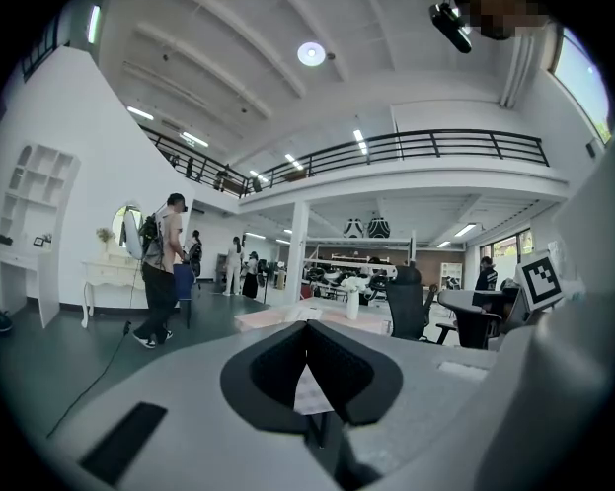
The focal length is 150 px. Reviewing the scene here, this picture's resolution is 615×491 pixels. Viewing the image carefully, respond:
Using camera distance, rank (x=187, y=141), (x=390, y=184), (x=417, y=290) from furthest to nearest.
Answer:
(x=187, y=141) > (x=390, y=184) > (x=417, y=290)

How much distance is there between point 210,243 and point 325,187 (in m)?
4.34

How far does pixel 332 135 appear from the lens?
5.17 m

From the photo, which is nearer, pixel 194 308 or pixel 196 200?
pixel 194 308

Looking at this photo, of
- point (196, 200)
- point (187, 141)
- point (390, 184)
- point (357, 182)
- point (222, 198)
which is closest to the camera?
point (390, 184)

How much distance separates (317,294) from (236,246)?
236.9 cm

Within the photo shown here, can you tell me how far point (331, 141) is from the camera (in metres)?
5.49

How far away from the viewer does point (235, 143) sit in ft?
19.67

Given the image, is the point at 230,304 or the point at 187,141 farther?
the point at 187,141

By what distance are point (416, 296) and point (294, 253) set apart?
2179mm

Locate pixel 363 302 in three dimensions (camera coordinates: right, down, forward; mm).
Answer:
(1159, 1172, 2855)

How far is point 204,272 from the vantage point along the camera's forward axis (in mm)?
4585

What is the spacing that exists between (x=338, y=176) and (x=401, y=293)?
2.22 metres

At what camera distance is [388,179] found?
6.924ft

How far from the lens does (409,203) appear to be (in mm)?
2728

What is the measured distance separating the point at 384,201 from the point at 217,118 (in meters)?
6.99

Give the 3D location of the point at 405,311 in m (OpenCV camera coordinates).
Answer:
(0.839, 0.565, 1.087)

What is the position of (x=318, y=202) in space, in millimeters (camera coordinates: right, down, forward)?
(227, -898, 3031)

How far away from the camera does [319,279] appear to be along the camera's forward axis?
106.39 inches

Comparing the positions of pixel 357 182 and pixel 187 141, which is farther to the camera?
pixel 187 141

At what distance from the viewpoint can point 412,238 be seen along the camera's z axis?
6.231 feet

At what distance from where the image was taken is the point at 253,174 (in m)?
8.06

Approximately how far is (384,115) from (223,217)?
266.82 inches
